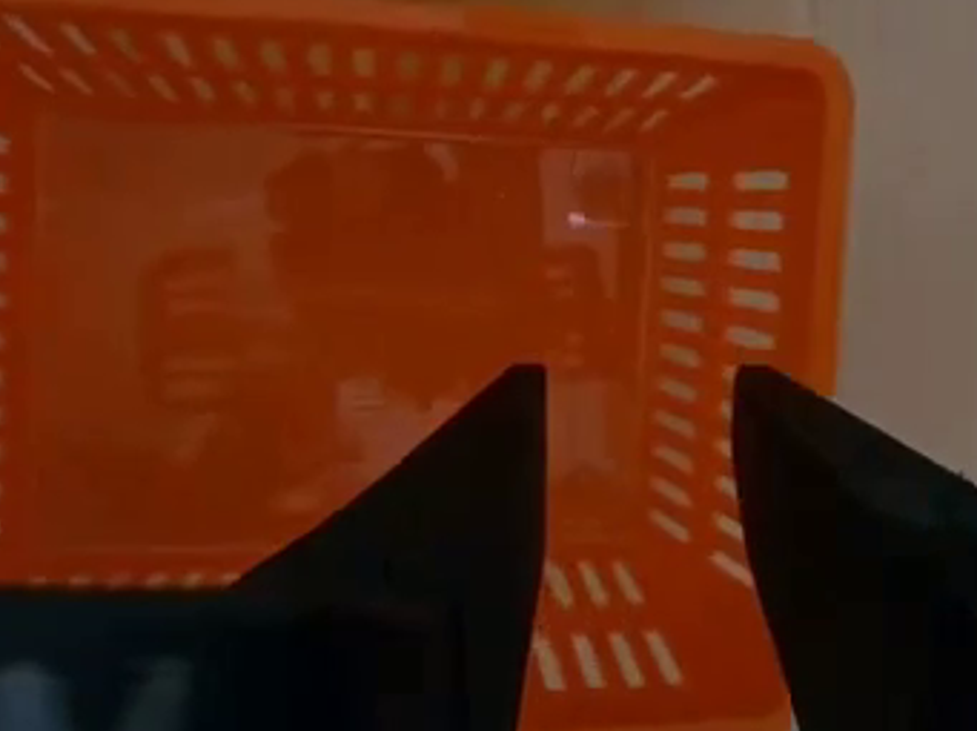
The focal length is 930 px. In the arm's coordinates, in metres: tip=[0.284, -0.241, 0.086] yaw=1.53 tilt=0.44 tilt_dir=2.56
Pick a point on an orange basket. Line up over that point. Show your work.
Orange basket: pixel (290, 308)
Where the gripper would land: (520, 358)
Gap right in the image ≈ -0.045 m
Gap up in the image ≈ 0.011 m
Image right, in the arm's axes = (cos(yaw), sin(yaw)) = (cos(1.53), sin(1.53)) = (0.041, 0.999)
Image up, in the arm's axes = (-sin(yaw), cos(yaw)) = (-0.999, 0.041)
Move = gap right × image right + gap up × image up = -0.045 × (0.041, 0.999) + 0.011 × (-0.999, 0.041) = (-0.013, -0.045) m
Target = tip + move = (0.284, -0.241) + (-0.013, -0.045) = (0.271, -0.286) m
Length of the move = √((-0.013)² + (-0.045)²) = 0.047 m
Lined up before moving (within 0.02 m)? 0.047 ≥ 0.02, so no
